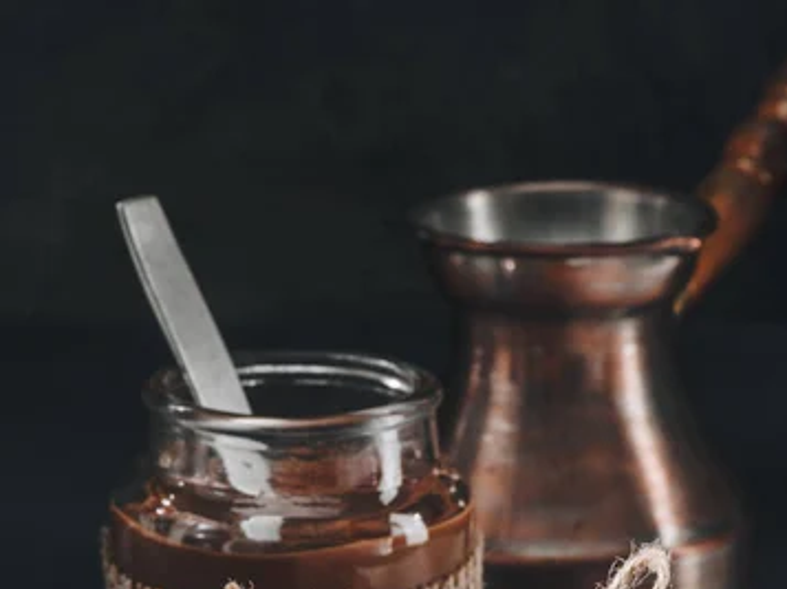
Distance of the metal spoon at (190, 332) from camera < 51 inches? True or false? true
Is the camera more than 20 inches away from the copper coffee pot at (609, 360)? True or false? true
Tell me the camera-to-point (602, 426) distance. Point (602, 426) sits about 34.8 inches away.
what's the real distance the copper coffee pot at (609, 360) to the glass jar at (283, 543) About 5.3 inches, straight-line.
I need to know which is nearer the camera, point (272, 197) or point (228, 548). point (228, 548)
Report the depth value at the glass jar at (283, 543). Maybe 30.7 inches.
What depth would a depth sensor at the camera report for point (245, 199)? Its depth is about 43.2 inches.
